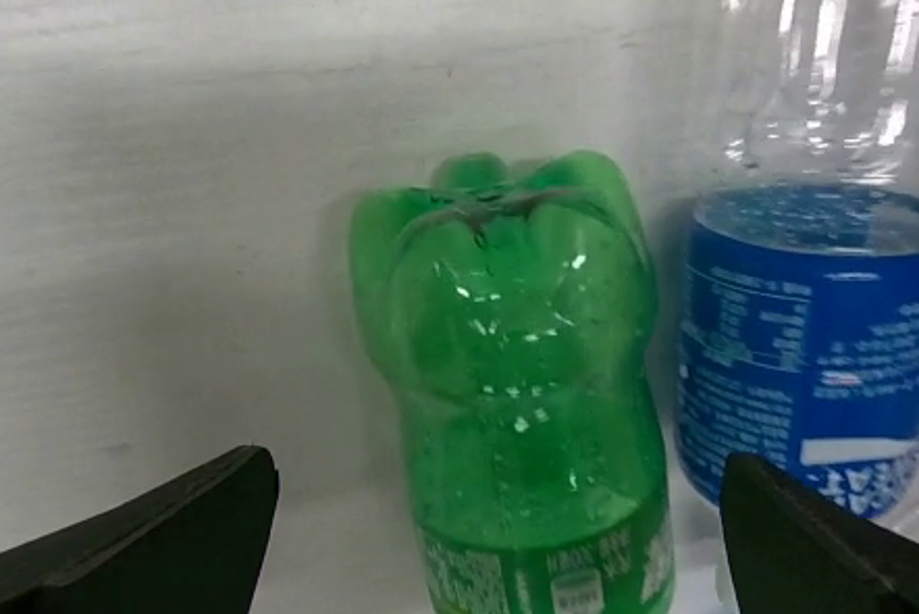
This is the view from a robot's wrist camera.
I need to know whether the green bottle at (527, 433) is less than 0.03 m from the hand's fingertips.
Yes.
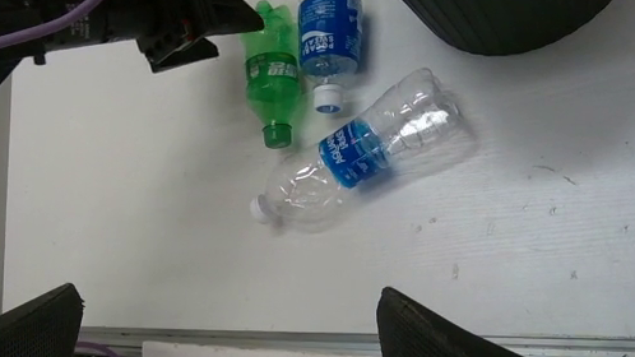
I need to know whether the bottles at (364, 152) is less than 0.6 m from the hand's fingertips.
Yes.
